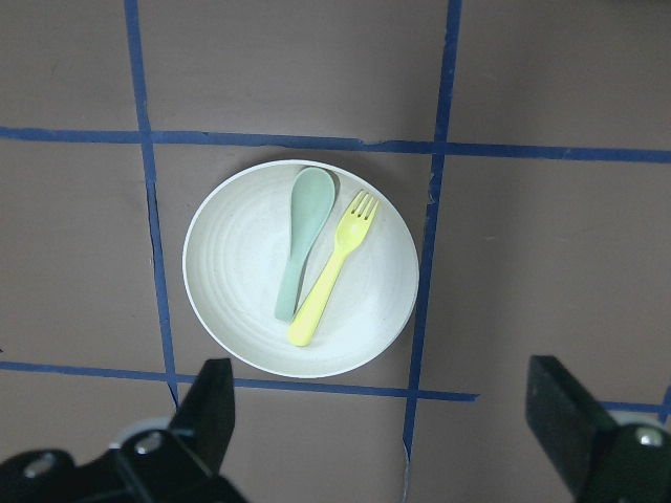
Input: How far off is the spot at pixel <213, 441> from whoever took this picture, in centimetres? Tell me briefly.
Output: The spot at pixel <213, 441> has a depth from the camera of 12.2 cm.
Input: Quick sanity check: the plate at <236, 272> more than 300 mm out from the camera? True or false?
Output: True
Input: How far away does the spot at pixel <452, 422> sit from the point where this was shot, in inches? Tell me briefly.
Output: The depth of the spot at pixel <452, 422> is 19.0 in.
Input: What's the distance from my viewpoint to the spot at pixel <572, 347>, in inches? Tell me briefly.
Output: The spot at pixel <572, 347> appears at a camera distance of 17.5 in.
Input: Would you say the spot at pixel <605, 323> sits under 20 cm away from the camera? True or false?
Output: False
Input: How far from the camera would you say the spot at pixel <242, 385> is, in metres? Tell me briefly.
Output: In this image, the depth of the spot at pixel <242, 385> is roughly 0.483 m.
